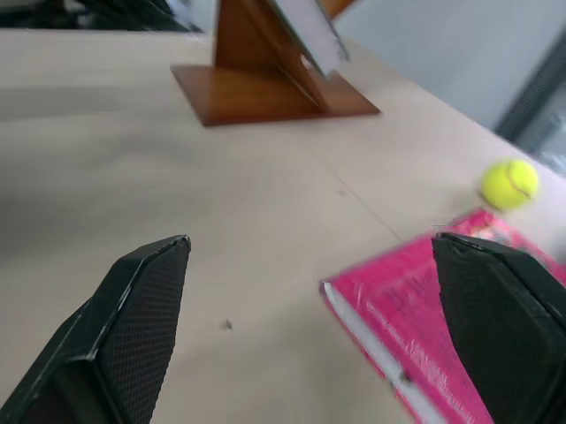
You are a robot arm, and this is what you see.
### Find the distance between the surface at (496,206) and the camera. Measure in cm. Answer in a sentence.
The distance between the camera and the surface at (496,206) comes out to 43.3 cm.

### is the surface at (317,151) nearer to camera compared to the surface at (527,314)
no

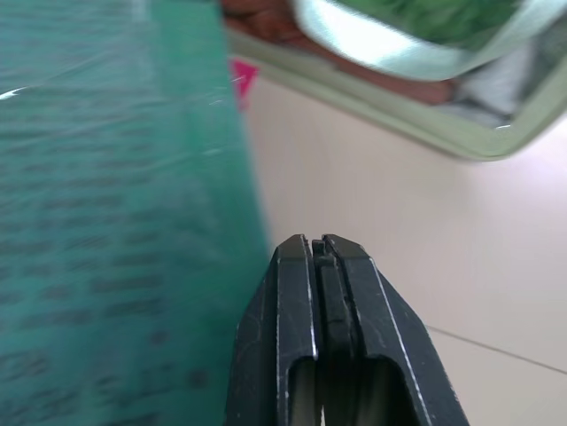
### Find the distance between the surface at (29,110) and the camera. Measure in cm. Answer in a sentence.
The distance between the camera and the surface at (29,110) comes out to 11.5 cm.

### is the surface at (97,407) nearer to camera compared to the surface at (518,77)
yes

